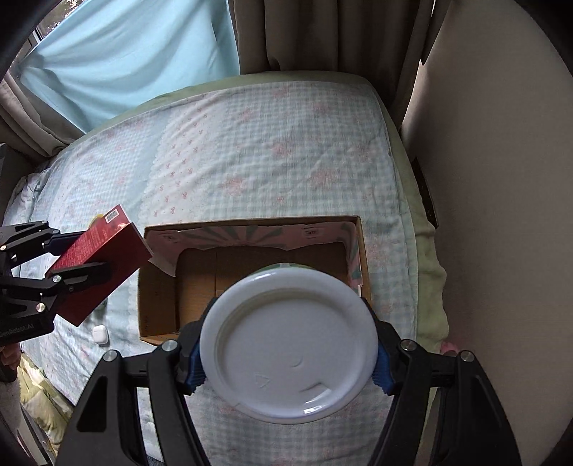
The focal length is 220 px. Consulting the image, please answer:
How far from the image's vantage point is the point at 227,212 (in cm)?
39.1

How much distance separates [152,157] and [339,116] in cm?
47.4

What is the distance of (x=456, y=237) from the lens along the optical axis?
1.429 ft

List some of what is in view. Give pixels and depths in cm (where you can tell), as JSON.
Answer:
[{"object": "small white earbud case", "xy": [99, 334]}, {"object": "wall", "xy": [495, 180]}, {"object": "box", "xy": [157, 287], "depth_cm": 30.2}]

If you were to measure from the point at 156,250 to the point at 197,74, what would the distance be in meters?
0.830

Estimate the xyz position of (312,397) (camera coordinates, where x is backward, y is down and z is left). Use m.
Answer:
(-0.071, 0.060, -0.010)

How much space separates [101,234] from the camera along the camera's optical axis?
12.0 cm

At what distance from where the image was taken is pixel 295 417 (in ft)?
0.221

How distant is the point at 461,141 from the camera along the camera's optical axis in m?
0.361

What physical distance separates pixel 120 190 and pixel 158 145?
15.3 cm

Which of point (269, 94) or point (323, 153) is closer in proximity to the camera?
point (323, 153)

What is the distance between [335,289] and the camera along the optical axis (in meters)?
0.075

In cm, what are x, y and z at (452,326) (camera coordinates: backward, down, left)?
(-41.3, 20.7, -42.0)

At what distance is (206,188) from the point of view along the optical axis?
1.346ft

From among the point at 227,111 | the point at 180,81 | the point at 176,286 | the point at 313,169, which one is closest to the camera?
the point at 176,286

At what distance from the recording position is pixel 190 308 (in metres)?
0.343

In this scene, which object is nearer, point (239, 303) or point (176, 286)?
point (239, 303)

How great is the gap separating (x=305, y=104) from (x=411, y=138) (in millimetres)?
414
